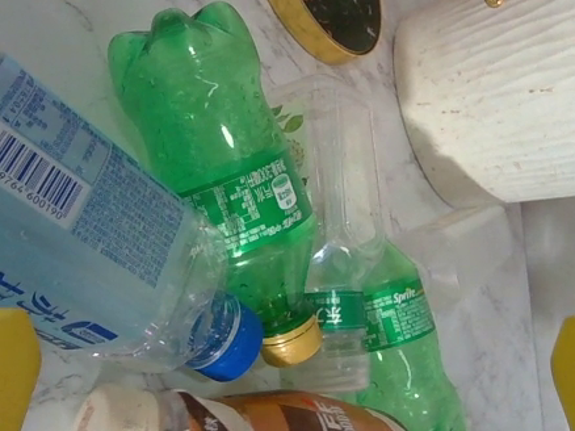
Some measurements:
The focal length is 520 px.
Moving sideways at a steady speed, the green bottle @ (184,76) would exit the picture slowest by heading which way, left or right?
right
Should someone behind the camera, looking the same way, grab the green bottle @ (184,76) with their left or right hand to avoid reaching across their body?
left
